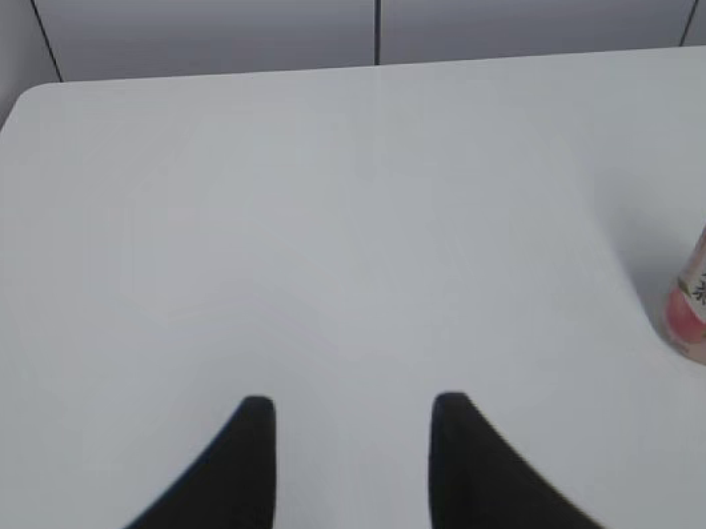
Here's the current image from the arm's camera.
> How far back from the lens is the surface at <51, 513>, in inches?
Approximately 14.9 inches.
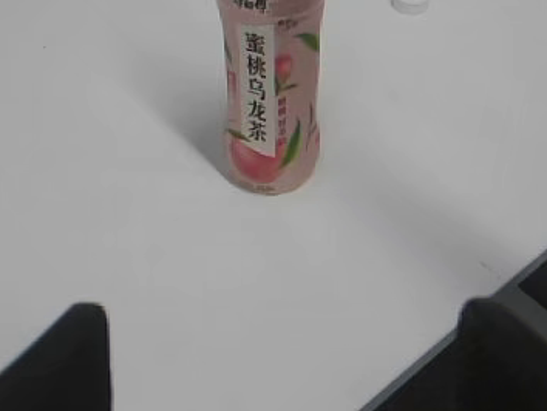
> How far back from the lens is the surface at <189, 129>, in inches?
Approximately 21.4 inches.
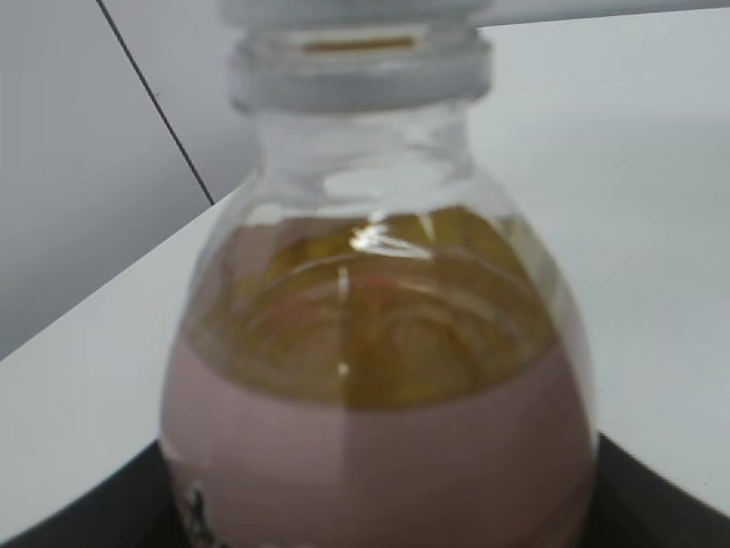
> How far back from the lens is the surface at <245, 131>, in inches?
Approximately 27.5 inches.
